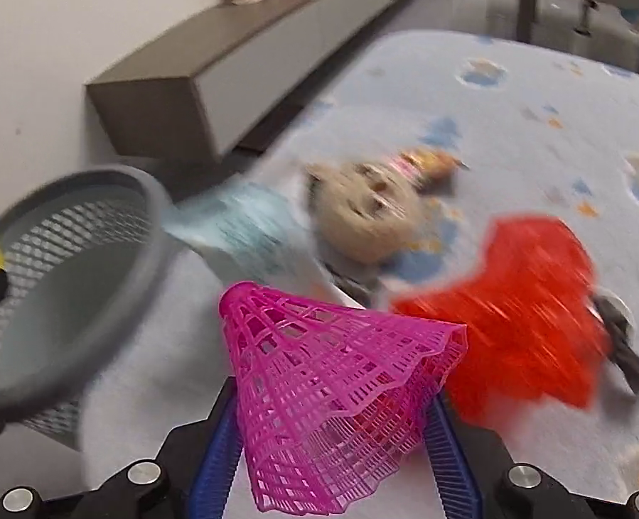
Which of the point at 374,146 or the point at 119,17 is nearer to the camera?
the point at 374,146

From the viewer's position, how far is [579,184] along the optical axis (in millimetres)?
317

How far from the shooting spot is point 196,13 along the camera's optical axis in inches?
41.49

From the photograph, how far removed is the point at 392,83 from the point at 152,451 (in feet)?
1.41

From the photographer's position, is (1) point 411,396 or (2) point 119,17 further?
(2) point 119,17

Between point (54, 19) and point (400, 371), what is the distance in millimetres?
979

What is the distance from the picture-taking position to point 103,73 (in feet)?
2.77

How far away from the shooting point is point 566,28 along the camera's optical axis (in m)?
1.89

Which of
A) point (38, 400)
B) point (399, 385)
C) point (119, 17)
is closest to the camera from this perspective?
point (399, 385)

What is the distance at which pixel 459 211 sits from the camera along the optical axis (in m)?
0.31

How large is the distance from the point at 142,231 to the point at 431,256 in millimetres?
290

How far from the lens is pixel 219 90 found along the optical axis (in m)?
0.79

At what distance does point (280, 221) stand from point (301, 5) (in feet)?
3.29

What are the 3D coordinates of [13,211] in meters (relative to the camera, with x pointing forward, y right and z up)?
(0.381, -0.326, 0.057)

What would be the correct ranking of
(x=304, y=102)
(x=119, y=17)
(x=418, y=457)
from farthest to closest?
(x=304, y=102)
(x=119, y=17)
(x=418, y=457)

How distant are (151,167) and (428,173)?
924 mm

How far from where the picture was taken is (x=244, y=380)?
10.4 centimetres

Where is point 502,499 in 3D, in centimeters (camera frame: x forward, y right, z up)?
(6.6, 3.4, -4.4)

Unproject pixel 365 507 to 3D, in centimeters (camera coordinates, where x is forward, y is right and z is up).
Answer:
(18.2, 2.1, -11.7)

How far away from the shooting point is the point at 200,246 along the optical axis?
0.20 meters

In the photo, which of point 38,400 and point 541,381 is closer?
point 541,381

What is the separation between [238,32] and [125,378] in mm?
833

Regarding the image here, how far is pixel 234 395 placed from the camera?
0.10 metres
